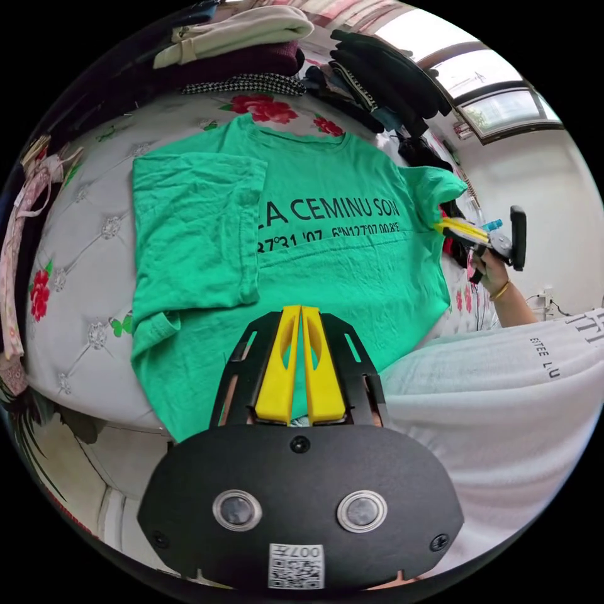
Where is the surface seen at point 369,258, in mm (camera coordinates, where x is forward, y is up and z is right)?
(300, 90, 116)

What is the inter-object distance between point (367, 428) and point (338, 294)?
8.91 inches

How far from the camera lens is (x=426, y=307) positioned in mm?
381

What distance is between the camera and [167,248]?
0.16m

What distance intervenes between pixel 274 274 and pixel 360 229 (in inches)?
7.50

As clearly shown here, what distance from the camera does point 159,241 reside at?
158 millimetres

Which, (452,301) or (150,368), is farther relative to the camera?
(452,301)

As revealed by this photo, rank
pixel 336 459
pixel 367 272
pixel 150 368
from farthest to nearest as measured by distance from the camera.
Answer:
pixel 367 272, pixel 150 368, pixel 336 459

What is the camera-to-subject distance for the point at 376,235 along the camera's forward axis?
31.5 cm

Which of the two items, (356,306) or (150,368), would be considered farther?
(356,306)

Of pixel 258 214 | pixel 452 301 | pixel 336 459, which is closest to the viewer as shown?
pixel 336 459

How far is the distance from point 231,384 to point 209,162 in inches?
10.82

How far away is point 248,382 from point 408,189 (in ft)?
1.90

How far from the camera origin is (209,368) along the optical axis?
0.596ft

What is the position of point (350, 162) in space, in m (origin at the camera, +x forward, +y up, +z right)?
(0.303, 0.321, 0.101)

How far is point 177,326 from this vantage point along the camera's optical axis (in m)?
0.16

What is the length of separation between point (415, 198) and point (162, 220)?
0.57 m

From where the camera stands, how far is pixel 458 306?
54.7 cm

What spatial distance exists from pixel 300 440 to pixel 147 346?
0.574 ft

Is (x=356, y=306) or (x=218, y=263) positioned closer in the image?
(x=218, y=263)

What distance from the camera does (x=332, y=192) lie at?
10.97 inches

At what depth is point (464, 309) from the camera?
0.58 m

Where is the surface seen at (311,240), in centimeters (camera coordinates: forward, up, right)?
(25.6, 10.2, 1.0)
